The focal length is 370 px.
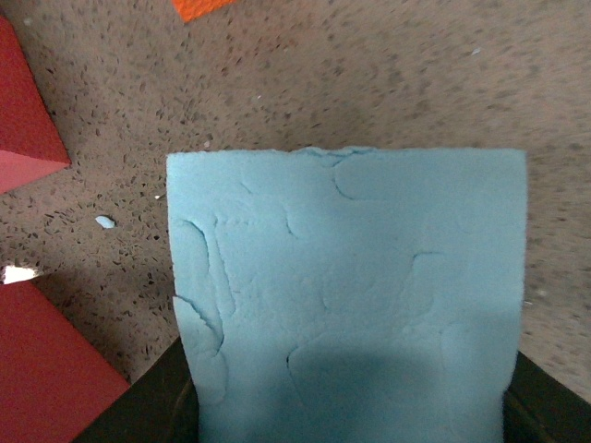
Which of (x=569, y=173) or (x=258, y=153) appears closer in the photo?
(x=258, y=153)

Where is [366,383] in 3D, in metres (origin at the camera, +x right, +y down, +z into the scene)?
(0.012, 0.027, 0.063)

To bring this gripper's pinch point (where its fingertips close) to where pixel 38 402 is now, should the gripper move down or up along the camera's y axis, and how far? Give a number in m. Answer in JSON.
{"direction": "down", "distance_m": 0.026}

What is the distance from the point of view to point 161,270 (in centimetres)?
13.9

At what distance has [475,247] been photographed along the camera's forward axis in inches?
2.39

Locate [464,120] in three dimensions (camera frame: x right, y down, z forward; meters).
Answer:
(0.066, -0.042, 0.143)

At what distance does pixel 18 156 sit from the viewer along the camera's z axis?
0.369 ft

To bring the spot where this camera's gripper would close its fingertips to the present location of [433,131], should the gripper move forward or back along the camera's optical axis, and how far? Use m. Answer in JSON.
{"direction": "forward", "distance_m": 0.041}

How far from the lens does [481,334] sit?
0.062 m

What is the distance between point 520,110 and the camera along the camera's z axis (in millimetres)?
144

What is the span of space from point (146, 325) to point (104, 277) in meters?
0.024

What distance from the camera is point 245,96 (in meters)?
0.141

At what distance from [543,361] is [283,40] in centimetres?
16.1

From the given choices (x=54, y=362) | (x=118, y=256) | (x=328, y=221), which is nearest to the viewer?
(x=328, y=221)

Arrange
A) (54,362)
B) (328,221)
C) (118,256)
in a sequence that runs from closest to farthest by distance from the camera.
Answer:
(328,221) → (54,362) → (118,256)

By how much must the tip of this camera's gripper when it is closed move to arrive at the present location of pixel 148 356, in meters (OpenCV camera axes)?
(-0.064, 0.027, 0.036)

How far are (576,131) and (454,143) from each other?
0.162 feet

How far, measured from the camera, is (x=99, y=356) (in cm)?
13.7

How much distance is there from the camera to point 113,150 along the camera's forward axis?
13.9 centimetres

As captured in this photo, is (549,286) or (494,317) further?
(549,286)

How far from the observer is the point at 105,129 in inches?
5.47

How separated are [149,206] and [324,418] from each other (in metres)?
0.105

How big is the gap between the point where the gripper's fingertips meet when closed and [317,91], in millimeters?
83

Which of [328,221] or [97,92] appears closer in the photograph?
[328,221]

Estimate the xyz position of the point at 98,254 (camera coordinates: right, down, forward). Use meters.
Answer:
(-0.074, 0.010, 0.138)

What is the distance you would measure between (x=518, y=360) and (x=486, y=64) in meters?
0.120
